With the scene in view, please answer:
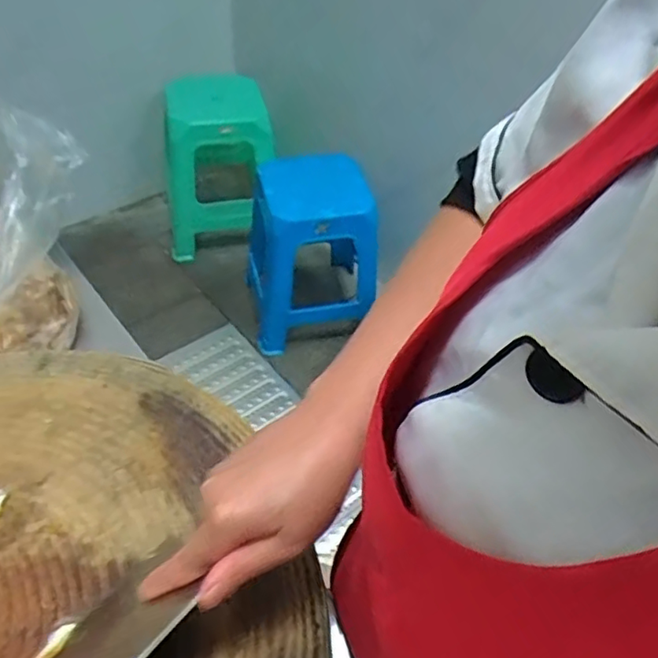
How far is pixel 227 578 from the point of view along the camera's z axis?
0.33 metres

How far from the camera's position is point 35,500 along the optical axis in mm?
445

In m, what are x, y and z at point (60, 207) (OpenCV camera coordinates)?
(-0.262, -0.119, 0.582)

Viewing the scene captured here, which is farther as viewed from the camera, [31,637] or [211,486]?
[31,637]

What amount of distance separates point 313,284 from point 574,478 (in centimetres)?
188.0

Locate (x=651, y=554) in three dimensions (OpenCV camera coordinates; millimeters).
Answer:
(73, 51, 135)

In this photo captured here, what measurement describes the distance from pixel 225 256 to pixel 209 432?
5.311 ft

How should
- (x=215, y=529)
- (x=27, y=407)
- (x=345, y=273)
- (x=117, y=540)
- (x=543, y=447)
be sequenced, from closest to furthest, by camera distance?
1. (x=543, y=447)
2. (x=215, y=529)
3. (x=117, y=540)
4. (x=27, y=407)
5. (x=345, y=273)

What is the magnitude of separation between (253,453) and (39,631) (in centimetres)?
19.0

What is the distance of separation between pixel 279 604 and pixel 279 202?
1.22m

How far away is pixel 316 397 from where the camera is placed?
36.7cm

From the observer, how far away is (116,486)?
45.7cm

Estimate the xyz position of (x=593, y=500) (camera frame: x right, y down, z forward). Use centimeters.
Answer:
(7.5, 4.9, 16.8)

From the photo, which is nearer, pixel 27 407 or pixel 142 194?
pixel 27 407

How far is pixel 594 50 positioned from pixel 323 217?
1255 millimetres

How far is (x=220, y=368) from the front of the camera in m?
1.73

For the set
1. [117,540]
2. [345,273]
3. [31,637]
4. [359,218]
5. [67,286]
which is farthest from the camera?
[345,273]

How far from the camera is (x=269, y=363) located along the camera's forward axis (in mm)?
1745

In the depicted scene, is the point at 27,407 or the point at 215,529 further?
the point at 27,407

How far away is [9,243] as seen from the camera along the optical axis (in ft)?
1.73

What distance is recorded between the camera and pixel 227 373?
5.634 feet

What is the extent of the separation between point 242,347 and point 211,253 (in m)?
0.42

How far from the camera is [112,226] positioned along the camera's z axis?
2279 mm
